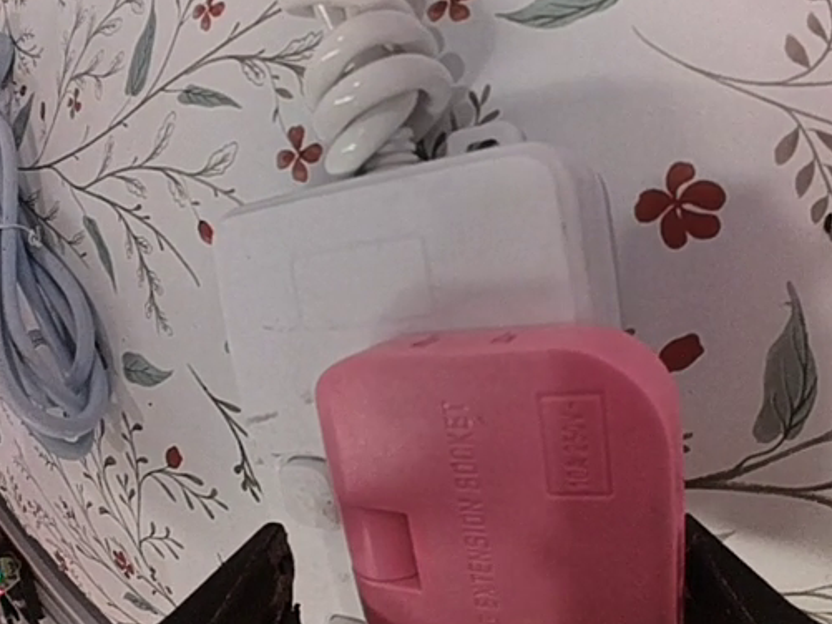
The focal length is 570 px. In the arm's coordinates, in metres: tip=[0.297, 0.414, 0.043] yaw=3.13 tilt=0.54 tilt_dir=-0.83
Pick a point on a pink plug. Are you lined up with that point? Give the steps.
Pink plug: pixel (508, 497)
Spot straight below the gripper: (475, 553)
Error right in the image ≈ 0.012 m
Error up in the image ≈ 0.021 m
Image right, in the arm's axes = (cos(yaw), sin(yaw)) = (cos(3.13), sin(3.13)) = (-1.000, 0.012)
Image up, in the arm's axes = (-sin(yaw), cos(yaw)) = (-0.012, -1.000)
Move = error right × image right + error up × image up = 0.012 × (-1.000, 0.012) + 0.021 × (-0.012, -1.000) = (-0.012, -0.021) m
New position = tip + move = (0.297, 0.414) + (-0.012, -0.021) = (0.285, 0.393) m
Length of the move = √((-0.012)² + (-0.021)²) = 0.024 m
Lined up (within 0.02 m)? 0.024 ≥ 0.02, so no
